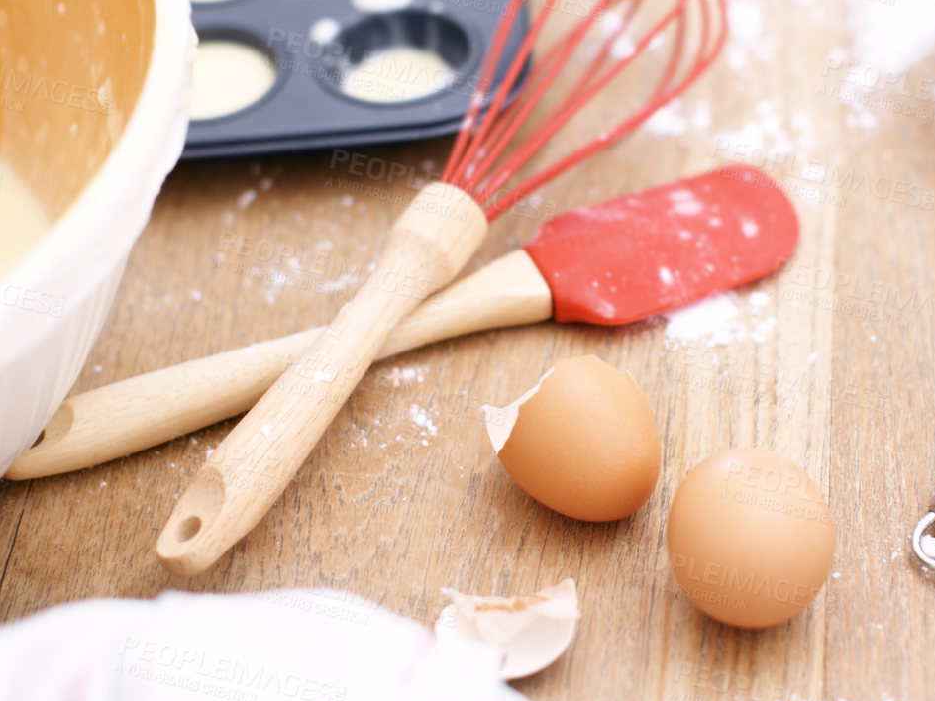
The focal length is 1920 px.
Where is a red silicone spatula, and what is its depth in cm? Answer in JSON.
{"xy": [506, 292], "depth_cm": 56.0}
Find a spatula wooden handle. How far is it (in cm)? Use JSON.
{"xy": [259, 367], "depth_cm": 53.6}
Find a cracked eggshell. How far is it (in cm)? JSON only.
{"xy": [580, 441], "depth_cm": 50.6}
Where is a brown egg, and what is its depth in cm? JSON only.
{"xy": [749, 539], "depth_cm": 48.4}
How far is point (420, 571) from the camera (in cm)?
52.2
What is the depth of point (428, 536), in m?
0.529
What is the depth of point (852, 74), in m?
0.640
